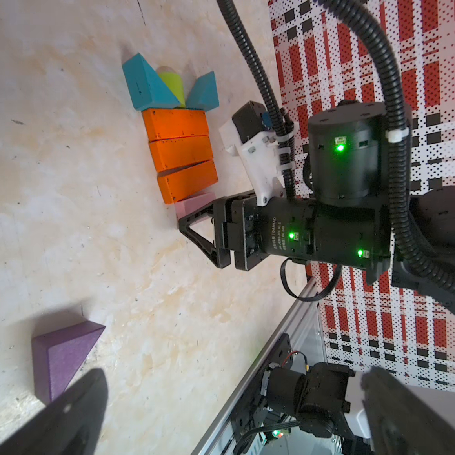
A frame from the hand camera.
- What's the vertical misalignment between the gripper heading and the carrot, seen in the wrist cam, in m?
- 0.037 m up
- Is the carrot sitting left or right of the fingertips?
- left
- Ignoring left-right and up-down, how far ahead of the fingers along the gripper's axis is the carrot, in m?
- 0.247 m
